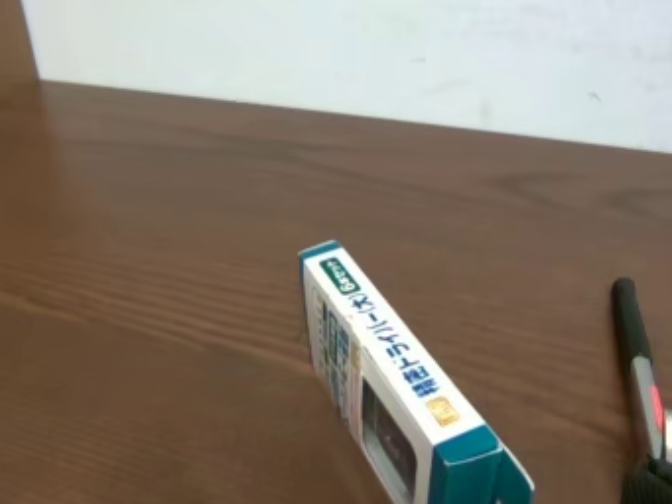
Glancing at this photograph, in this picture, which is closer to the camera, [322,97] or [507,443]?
[507,443]

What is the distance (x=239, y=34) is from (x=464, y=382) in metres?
0.43

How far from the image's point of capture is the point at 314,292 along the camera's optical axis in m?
0.29

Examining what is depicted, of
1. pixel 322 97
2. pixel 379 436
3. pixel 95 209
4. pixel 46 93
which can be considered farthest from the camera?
pixel 46 93

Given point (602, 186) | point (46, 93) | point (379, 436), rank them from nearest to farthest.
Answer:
point (379, 436) → point (602, 186) → point (46, 93)

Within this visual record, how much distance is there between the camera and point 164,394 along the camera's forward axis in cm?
32.6

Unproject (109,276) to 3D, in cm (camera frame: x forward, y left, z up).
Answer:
(41.1, 14.8, -1.6)

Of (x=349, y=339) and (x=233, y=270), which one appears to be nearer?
(x=349, y=339)

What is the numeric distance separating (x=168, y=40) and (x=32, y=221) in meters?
0.27

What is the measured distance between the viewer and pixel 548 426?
1.038 ft

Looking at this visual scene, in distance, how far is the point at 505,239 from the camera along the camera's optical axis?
1.497 feet

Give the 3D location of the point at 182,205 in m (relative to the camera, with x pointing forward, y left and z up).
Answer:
(0.488, 0.118, 0.035)

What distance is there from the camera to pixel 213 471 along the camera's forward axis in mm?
289

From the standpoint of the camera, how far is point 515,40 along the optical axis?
56.1 cm

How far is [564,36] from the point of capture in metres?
0.55

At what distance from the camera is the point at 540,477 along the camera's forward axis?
0.958 ft

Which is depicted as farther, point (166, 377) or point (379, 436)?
point (166, 377)

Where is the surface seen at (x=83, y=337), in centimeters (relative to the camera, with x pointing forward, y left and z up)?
(36.1, 14.6, -5.0)

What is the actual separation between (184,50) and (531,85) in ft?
1.12

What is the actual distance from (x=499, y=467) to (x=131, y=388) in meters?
0.20

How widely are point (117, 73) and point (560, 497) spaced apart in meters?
0.61

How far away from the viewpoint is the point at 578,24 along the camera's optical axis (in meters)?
0.54

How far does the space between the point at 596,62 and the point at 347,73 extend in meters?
0.22
